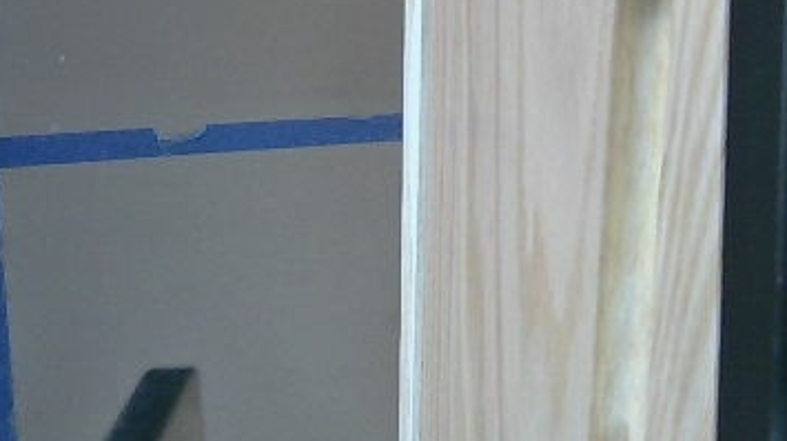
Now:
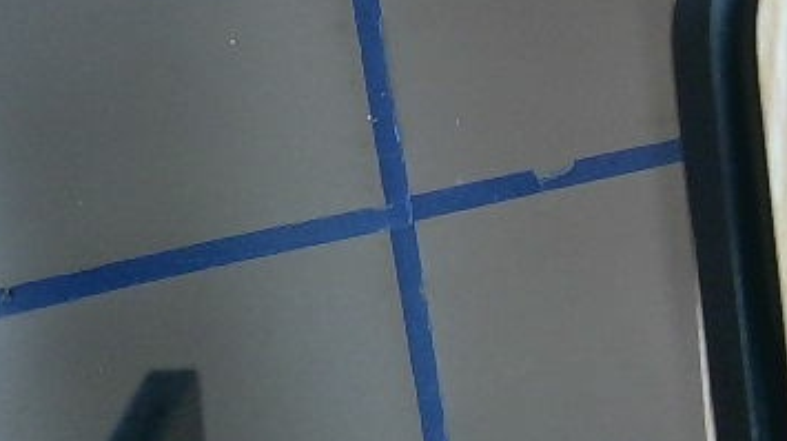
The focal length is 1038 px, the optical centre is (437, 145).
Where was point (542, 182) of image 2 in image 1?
[163, 145]
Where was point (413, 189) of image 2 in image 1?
out of view
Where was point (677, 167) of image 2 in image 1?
[331, 150]
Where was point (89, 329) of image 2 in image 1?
out of view
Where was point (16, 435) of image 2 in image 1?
out of view
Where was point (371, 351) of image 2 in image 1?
out of view
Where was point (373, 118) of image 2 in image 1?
out of view
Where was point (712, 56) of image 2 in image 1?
moved
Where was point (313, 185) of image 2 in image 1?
out of view
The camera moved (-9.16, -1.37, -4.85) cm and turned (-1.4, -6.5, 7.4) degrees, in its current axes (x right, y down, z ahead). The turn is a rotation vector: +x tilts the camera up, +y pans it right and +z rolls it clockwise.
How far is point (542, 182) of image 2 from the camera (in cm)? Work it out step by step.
Match in image 1: (163, 145)
Lens distortion: small
Corrected for the turn = (163, 145) rotated by (1.4, 6.5, -7.4) degrees = (286, 147)
Parallax in x = 286 - 542 = -256 px
Pixels from centre = 286 - 437 = -151 px
Depth = (focal length * move right - pixels from centre * move ahead) / parallax = (1038 * (-9.16) - (-151) * (-4.85)) / (-256) = (-9508.08 - 732.35) / (-256) = -10240.43 / (-256) = 40.0 cm
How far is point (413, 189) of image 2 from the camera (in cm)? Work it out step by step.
Match in image 1: out of view, so can't triangulate
Estimated depth: about 38.7 cm
